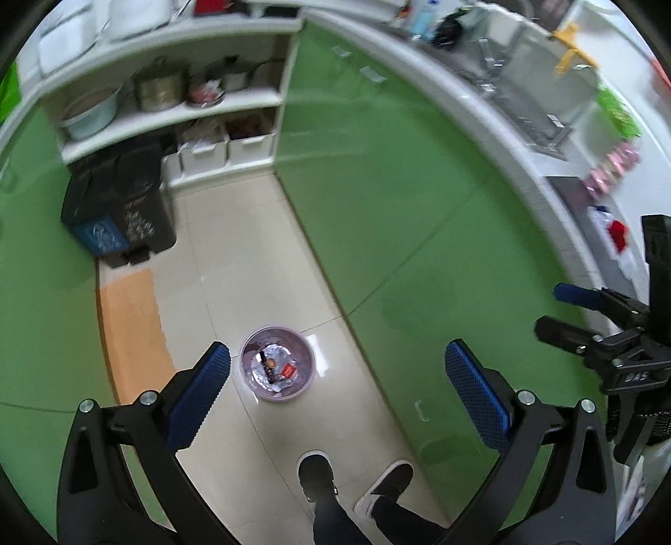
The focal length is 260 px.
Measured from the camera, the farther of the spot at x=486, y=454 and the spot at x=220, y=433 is the spot at x=220, y=433.
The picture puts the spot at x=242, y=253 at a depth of 99 cm.
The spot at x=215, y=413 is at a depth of 70 cm.
